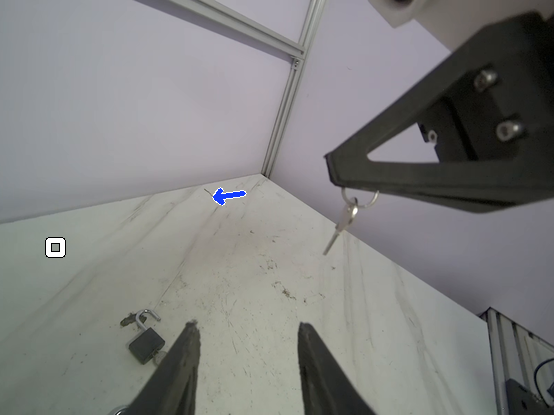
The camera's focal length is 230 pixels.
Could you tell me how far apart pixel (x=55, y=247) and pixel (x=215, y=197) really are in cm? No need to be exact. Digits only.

35

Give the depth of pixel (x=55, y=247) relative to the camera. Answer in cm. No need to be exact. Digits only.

34

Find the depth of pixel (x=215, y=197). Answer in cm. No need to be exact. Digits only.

63

